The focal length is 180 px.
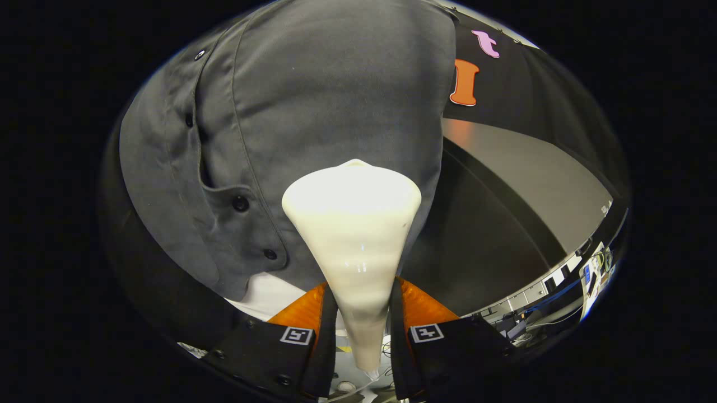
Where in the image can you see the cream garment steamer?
(355, 224)

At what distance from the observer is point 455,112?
773 millimetres

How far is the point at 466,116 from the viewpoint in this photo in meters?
0.78

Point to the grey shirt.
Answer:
(313, 94)

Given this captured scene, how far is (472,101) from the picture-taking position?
715 millimetres

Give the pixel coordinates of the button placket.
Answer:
(223, 184)

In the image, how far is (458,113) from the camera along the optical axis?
30.62 inches
